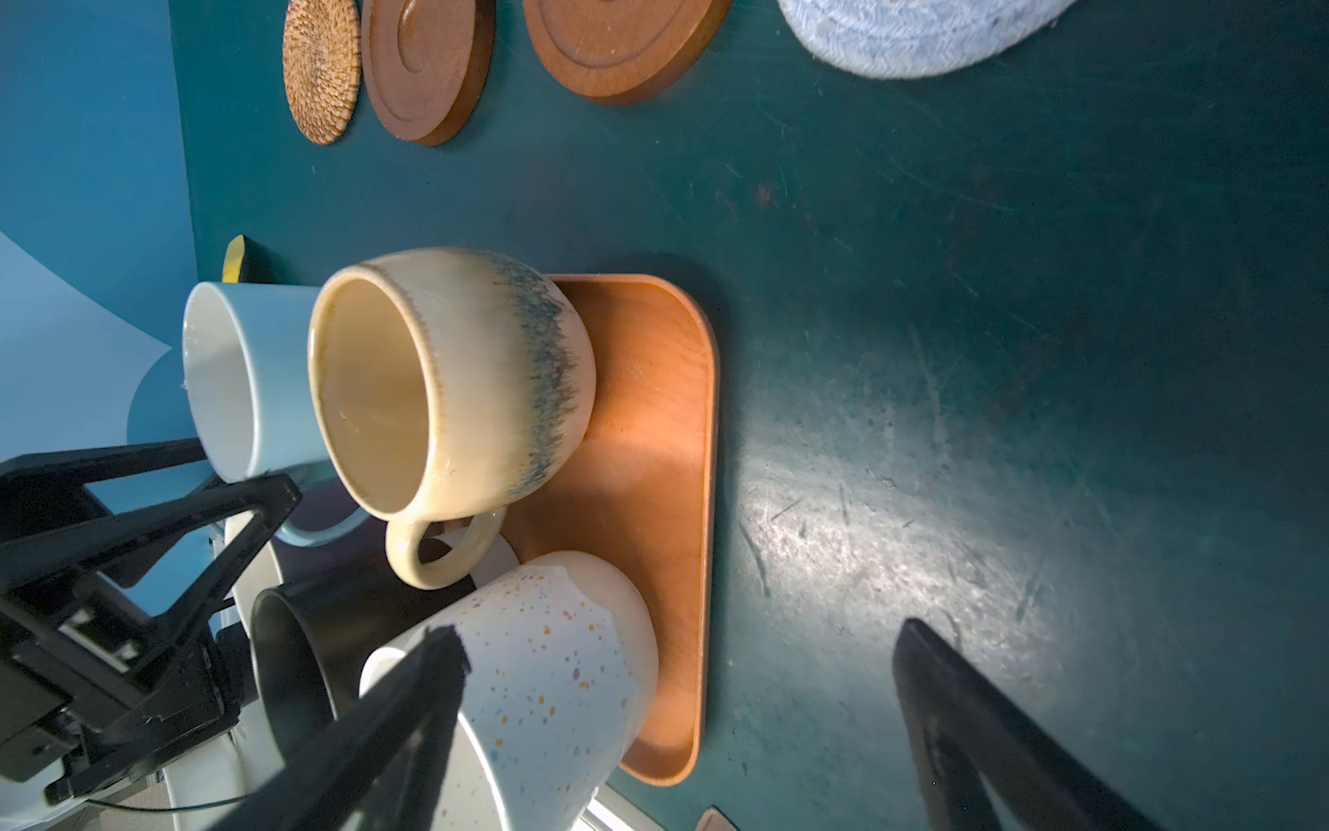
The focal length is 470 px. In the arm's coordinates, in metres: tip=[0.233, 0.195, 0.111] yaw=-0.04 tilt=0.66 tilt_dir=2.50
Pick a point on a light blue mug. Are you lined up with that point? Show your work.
Light blue mug: pixel (246, 324)
Going straight down, the gripper lands at: (803, 498)
Gap right in the image: about -0.189 m
Gap up in the image: about 0.062 m
Image right, in the arm's axes = (cos(yaw), sin(yaw)) = (cos(-0.04), sin(-0.04)) = (0.999, -0.040)
Image up, in the arm's axes = (-sin(yaw), cos(yaw)) = (0.040, 0.999)
Move = gap right * image right + gap up * image up = -0.189 * (0.999, -0.040) + 0.062 * (0.040, 0.999) = (-0.186, 0.069) m
Goal = tip + move = (0.233, 0.195) + (-0.186, 0.069) = (0.047, 0.264) m
Length of the move = sqrt((-0.186)^2 + 0.069^2) = 0.198 m
Lined up (within 0.02 m)? 0.198 >= 0.02, so no
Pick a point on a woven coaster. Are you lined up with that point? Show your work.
Woven coaster: pixel (320, 39)
Going straight down, the gripper lands at: (803, 498)
Gap right in the image: about -0.334 m
Gap up in the image: about 0.244 m
Image right, in the arm's axes = (cos(yaw), sin(yaw)) = (cos(-0.04), sin(-0.04)) = (0.999, -0.040)
Image up, in the arm's axes = (-sin(yaw), cos(yaw)) = (0.040, 0.999)
Move = gap right * image right + gap up * image up = -0.334 * (0.999, -0.040) + 0.244 * (0.040, 0.999) = (-0.324, 0.257) m
Goal = tip + move = (0.233, 0.195) + (-0.324, 0.257) = (-0.091, 0.452) m
Length of the move = sqrt((-0.324)^2 + 0.257^2) = 0.414 m
Lined up (within 0.02 m)? 0.414 >= 0.02, so no
